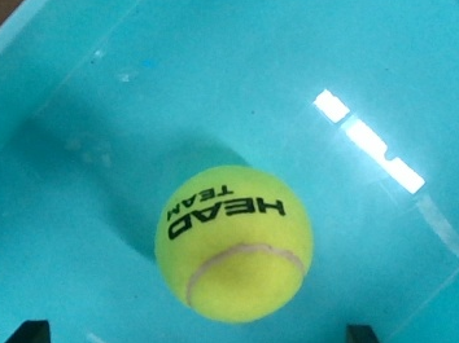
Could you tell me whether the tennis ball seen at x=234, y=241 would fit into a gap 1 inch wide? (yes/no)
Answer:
no
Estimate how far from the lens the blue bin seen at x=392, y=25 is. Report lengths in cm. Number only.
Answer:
24
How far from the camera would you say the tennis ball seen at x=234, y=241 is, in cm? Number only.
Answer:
18
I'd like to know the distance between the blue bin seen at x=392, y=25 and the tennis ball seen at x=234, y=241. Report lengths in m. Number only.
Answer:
0.14
